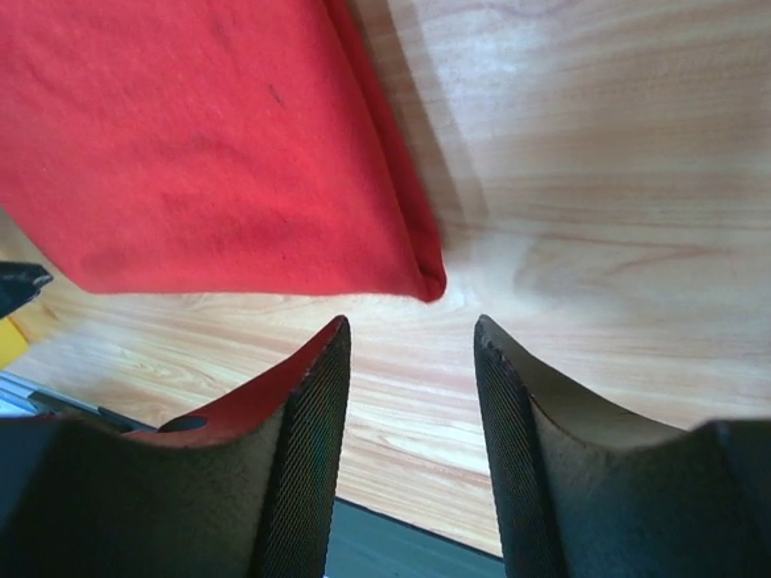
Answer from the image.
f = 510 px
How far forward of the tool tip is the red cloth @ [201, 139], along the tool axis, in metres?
0.042
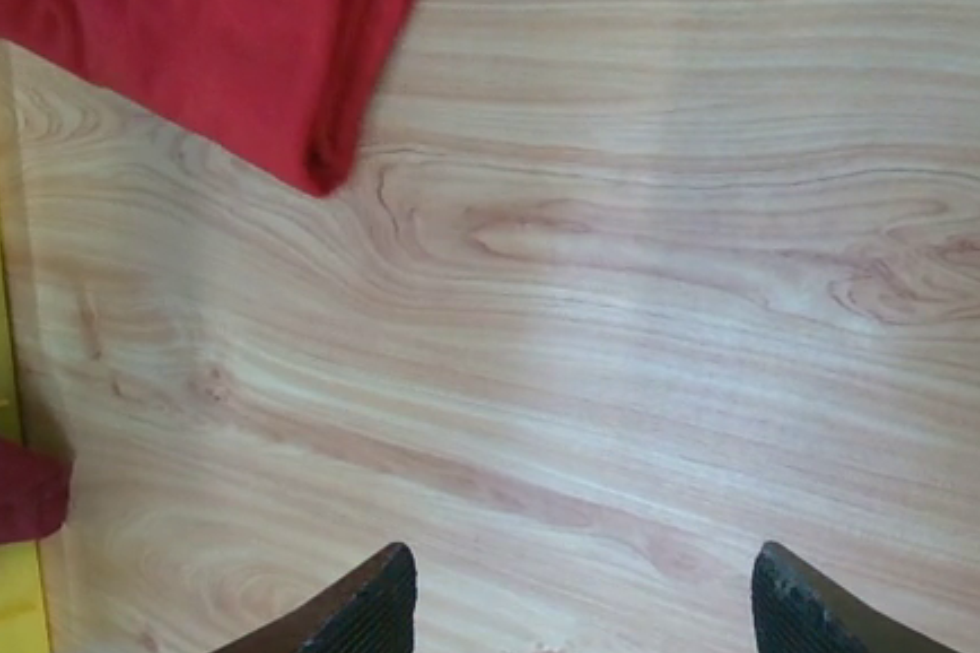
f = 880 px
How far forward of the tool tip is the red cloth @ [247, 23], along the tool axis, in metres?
0.231
